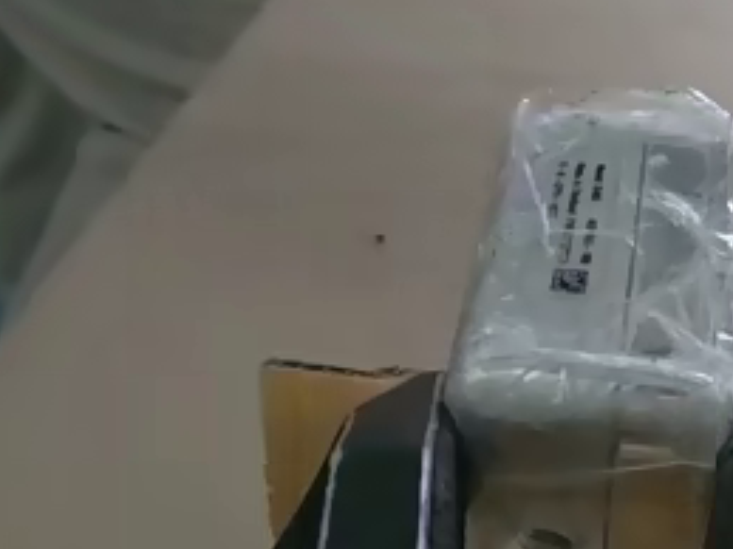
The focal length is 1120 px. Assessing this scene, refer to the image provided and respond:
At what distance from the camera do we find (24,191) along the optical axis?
85.8 cm

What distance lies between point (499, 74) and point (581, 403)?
23.8cm

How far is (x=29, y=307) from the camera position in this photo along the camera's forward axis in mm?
245

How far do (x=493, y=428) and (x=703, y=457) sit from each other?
16mm

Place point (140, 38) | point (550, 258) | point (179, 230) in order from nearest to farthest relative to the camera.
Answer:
point (550, 258) → point (179, 230) → point (140, 38)

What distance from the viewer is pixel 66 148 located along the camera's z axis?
0.818m

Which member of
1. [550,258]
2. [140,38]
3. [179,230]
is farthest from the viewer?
[140,38]

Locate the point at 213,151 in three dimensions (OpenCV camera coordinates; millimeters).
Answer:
(-38, -31, 289)

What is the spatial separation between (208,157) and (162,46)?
42.1 centimetres

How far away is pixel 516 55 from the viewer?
0.321 meters

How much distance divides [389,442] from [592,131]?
3.9cm

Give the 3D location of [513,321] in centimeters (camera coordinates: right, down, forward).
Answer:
(1.2, 0.4, 9.0)

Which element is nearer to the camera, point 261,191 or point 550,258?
point 550,258

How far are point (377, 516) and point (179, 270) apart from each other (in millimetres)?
182

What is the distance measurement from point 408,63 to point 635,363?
0.244m

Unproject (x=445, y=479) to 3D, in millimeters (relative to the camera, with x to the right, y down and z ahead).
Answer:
(6, 15, 82)

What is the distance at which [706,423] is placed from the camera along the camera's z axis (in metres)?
0.082

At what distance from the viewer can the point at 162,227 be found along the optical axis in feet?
0.869

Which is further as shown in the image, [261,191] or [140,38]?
[140,38]

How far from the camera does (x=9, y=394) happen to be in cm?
22.5

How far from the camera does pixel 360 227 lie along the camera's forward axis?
262mm

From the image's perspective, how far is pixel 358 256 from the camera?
25.3 centimetres
